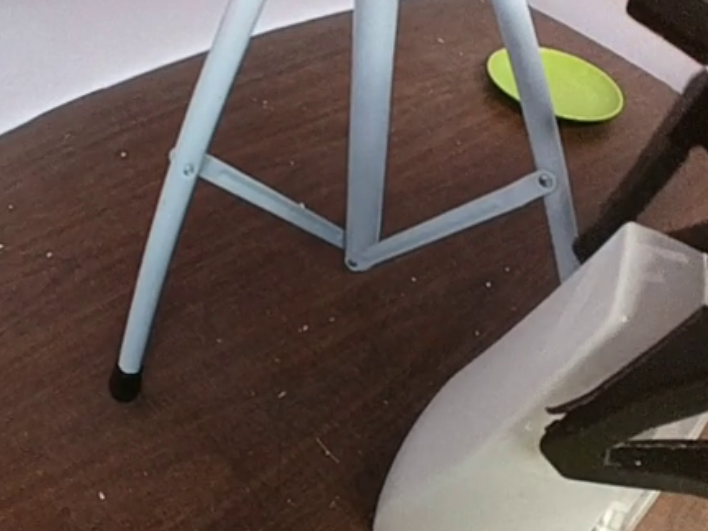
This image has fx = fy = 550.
which one is more distant the point at (543, 258) or the point at (348, 513)
Answer in a sentence. Ranking the point at (543, 258) and the point at (348, 513) by depth, the farther comes out as the point at (543, 258).
Work out how far the point at (458, 202) is from the camera's viewpoint. (Unit: centimeters) Answer in a sentence. Looking through the camera, the point at (458, 202) is about 43.1cm away.
If you stretched a string from the point at (236, 117) straight to the point at (348, 513), how long would it be? (Unit: centimeters) Answer in a sentence. distance from the point at (236, 117) to the point at (348, 513) is roughly 36.8cm
